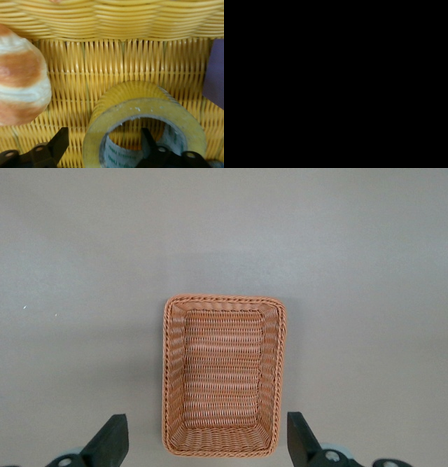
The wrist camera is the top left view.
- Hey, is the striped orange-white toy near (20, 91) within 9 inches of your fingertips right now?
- Yes.
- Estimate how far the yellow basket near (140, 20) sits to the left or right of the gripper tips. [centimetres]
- 3.1 centimetres right.
